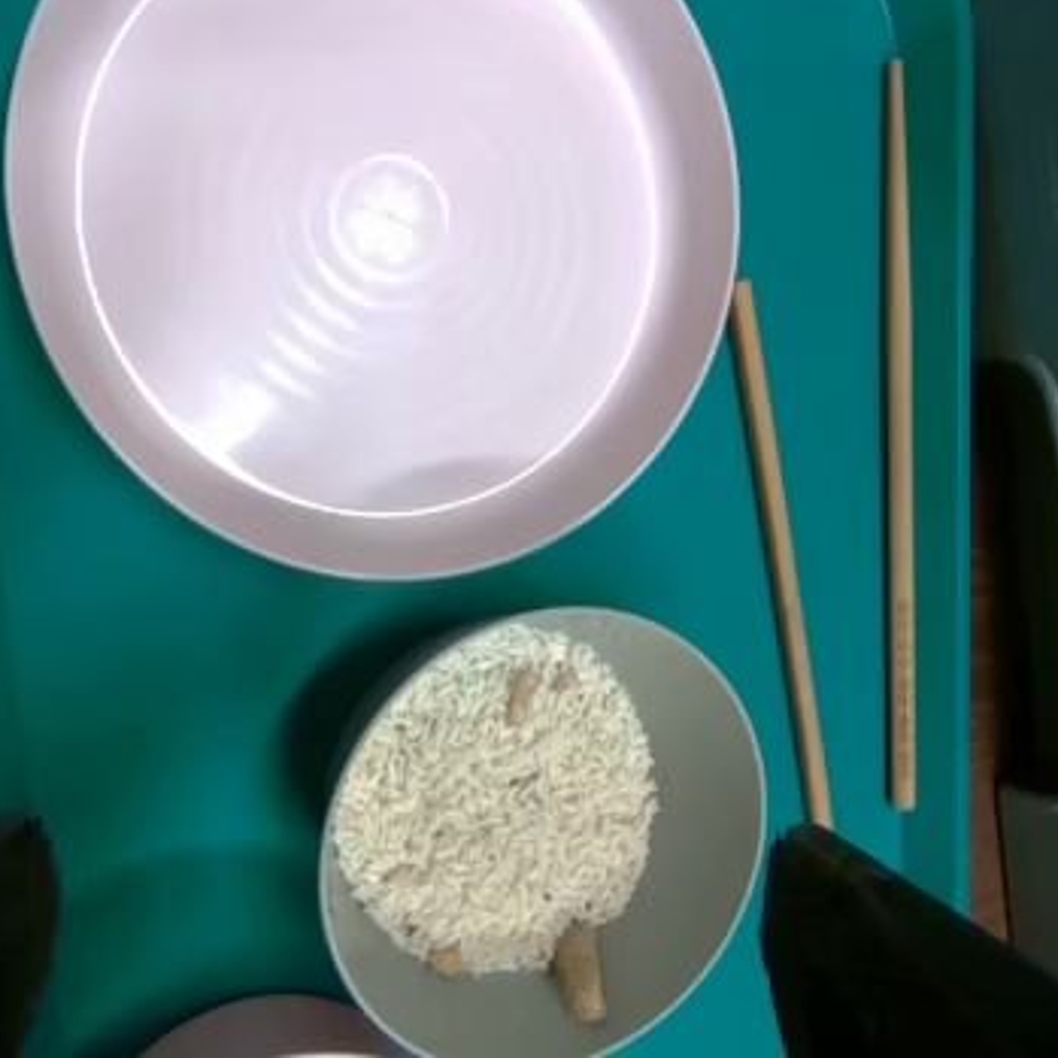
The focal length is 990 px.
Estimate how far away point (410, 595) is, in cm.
27.4
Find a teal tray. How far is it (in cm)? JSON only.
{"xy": [153, 662], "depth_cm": 25.6}
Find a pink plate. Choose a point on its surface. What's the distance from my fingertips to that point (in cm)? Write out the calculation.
Where the fingertips would meet: pixel (405, 864), depth ≈ 9.5 cm
Pink plate: pixel (374, 168), depth ≈ 25.4 cm
Forward = object depth − fingertip depth = 25.4 − 9.5 = 15.9 cm
Right of the fingertips ≈ -1.0 cm
Down from the fingertips ≈ -12.3 cm
Straight-line distance = √(forward² + right² + down²) = √(15.9² + (-1.0)² + (-12.3)²) = 20.1 cm
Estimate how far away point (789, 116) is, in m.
0.292
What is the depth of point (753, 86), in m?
0.287
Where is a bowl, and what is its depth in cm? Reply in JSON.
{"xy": [489, 1014], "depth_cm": 26.0}
